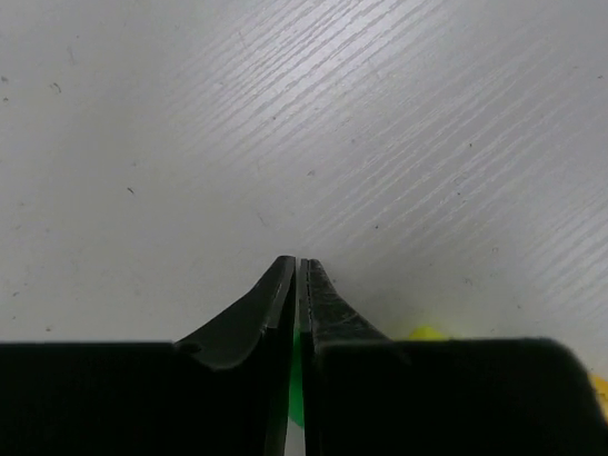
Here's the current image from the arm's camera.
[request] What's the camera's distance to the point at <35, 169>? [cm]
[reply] About 15.5cm from the camera.
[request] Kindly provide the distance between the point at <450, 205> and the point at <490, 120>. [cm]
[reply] 3.1cm
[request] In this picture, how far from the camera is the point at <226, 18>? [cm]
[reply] Approximately 14.4cm.
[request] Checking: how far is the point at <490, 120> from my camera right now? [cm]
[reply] It's about 14.2cm away.
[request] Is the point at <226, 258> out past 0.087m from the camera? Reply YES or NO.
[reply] YES.
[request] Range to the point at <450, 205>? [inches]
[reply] About 5.7in.
